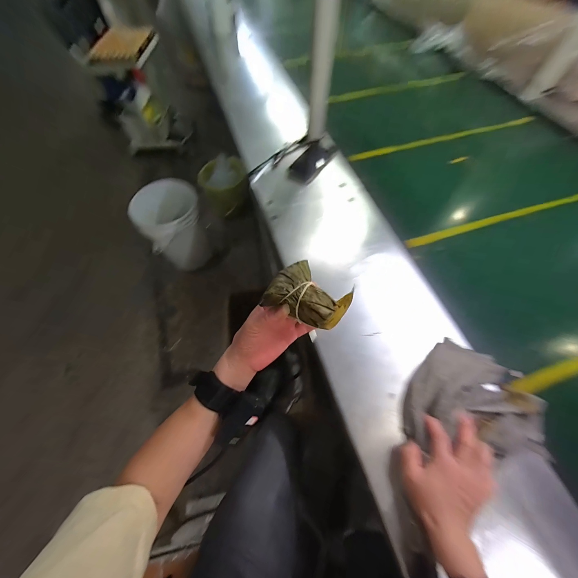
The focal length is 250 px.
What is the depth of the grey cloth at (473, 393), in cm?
40.3
